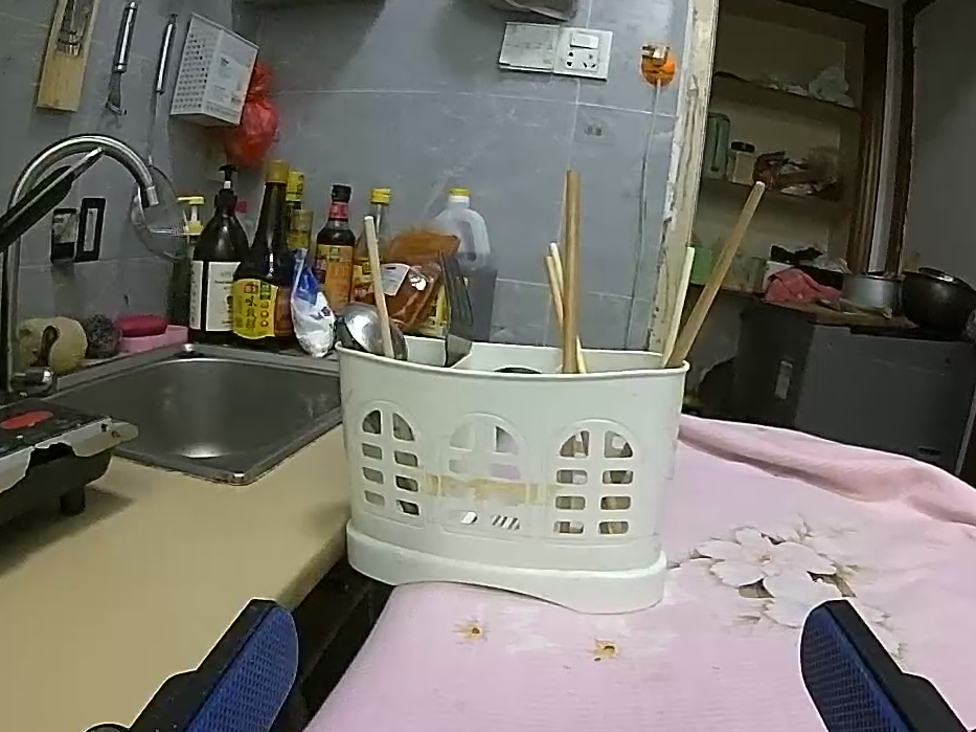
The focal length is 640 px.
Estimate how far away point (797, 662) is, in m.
0.282
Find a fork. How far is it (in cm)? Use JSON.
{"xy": [458, 313], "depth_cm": 91.2}
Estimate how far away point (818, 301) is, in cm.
155.3
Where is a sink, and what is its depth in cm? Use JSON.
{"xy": [216, 413], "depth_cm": 78.9}
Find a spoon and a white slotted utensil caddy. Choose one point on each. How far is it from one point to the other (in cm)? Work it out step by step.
Spoon: pixel (359, 329), depth ~ 33.3 cm
White slotted utensil caddy: pixel (514, 470), depth ~ 31.0 cm
Offset across the image ~ 11.2 cm
Depth offset = 33.3 - 31.0 = 2.3 cm
Total distance = sqrt(offset across the image**2 + depth offset**2) = sqrt(11.2**2 + 2.3**2) = 11.4 cm
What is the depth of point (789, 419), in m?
1.383
